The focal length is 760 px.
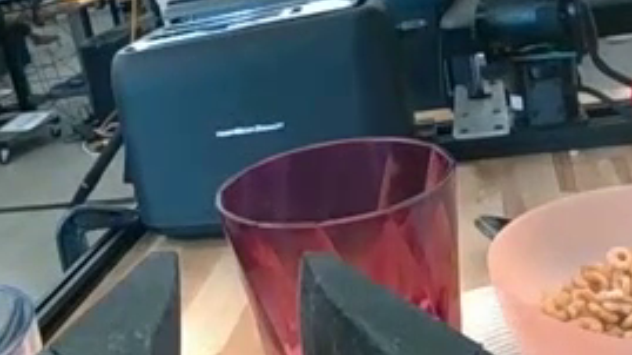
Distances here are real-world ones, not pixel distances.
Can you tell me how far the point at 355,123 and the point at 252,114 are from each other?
0.08 meters

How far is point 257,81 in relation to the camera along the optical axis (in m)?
0.60

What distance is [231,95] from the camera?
60.7 cm

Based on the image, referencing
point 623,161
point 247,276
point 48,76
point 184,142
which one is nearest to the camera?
point 247,276

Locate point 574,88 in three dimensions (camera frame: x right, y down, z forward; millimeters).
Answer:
(226, -81, 734)

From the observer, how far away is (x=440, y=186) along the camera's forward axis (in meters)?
0.27

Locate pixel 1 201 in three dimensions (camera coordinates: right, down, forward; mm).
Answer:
(-1551, 119, 3562)

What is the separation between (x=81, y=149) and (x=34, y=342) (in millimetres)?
4110

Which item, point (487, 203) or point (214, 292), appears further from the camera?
point (487, 203)

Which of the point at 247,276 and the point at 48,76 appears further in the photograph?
the point at 48,76

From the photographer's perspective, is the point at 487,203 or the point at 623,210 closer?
the point at 623,210

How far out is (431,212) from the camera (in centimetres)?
26.7

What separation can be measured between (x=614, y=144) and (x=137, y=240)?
1.411 feet

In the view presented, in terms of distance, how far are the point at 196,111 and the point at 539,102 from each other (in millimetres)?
318

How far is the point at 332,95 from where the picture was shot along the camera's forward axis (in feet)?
1.96

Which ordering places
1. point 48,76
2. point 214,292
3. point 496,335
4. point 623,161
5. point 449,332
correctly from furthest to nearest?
point 48,76 > point 623,161 > point 214,292 > point 496,335 > point 449,332

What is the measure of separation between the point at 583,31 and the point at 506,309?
38.8 centimetres

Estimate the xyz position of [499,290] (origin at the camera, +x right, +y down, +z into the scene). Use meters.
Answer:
(0.086, 0.054, 0.393)

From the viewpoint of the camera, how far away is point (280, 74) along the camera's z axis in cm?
59.7

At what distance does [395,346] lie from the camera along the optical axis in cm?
7.9

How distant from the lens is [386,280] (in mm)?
264

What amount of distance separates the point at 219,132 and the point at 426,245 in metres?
0.37

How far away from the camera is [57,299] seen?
1.852ft
